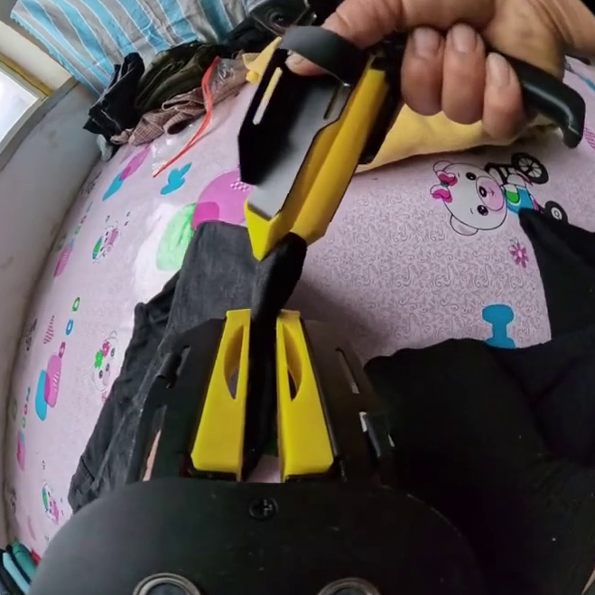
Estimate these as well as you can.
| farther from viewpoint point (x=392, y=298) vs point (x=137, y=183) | point (x=137, y=183) |
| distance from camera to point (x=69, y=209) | 909 mm |
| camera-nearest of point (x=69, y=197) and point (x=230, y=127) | point (x=230, y=127) |
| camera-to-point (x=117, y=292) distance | 442 mm |
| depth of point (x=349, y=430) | 70 mm |
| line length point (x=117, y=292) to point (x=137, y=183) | 378 mm |
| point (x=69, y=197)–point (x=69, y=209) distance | 65 mm |
